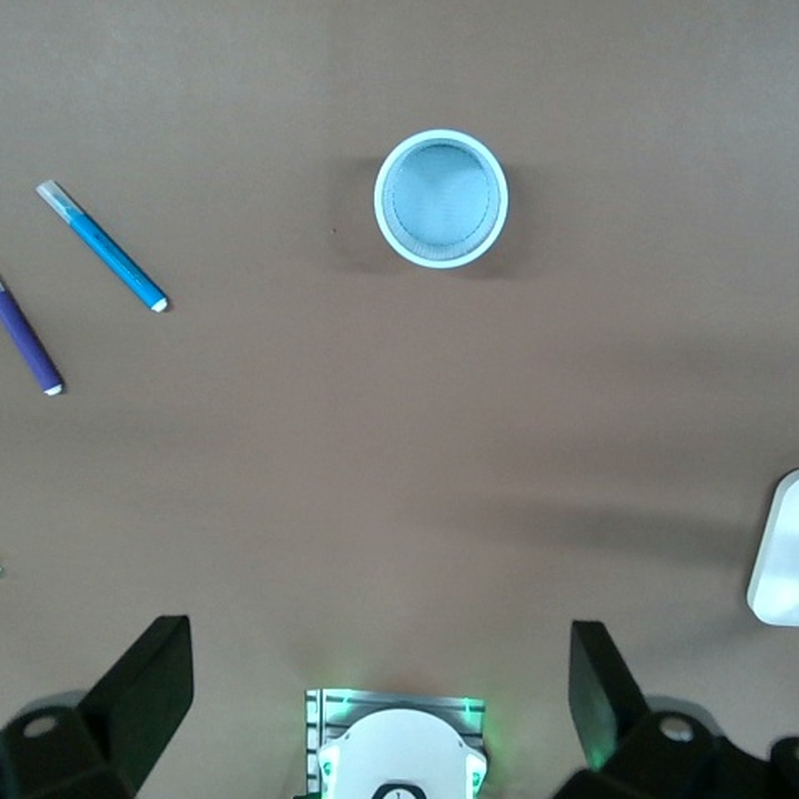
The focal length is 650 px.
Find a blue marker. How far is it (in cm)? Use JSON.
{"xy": [54, 195], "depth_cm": 52.7}
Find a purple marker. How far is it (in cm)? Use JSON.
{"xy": [5, 308], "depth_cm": 55.5}
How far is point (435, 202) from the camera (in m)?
0.52
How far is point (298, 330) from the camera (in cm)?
56.5
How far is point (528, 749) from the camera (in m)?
0.72
